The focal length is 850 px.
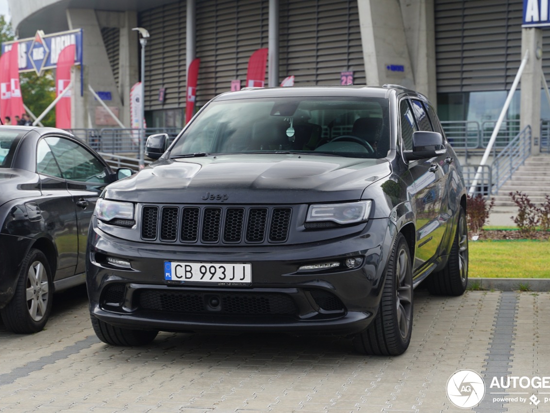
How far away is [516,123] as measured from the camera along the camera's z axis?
105 feet

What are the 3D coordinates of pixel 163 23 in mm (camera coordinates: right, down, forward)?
(-5710, -9361, 43775)

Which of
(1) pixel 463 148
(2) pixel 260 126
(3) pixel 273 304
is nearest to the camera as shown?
(3) pixel 273 304

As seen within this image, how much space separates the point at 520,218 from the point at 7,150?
9645mm

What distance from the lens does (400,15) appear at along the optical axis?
31.8 metres

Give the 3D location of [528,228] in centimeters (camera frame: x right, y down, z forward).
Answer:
(419, 37, 1399)

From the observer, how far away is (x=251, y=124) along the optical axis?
6.56 m

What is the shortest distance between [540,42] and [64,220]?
22.3m

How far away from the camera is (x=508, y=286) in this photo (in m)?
8.66

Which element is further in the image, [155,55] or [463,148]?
[155,55]

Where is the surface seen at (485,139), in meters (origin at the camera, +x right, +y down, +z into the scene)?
(7.67, -2.45, 30.86)

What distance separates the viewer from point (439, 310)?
7.56 m

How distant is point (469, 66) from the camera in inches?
1275

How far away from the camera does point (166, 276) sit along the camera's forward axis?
17.0 ft

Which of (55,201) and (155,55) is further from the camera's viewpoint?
(155,55)

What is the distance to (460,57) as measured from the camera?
32463mm

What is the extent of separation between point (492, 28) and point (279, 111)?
27006mm

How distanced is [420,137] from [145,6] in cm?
3962

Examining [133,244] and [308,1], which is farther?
[308,1]

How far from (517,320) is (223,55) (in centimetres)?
3436

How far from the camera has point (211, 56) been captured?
134ft

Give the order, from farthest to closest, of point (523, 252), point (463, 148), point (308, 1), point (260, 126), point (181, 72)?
point (181, 72) > point (308, 1) > point (463, 148) > point (523, 252) > point (260, 126)

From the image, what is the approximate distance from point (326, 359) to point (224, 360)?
673 millimetres
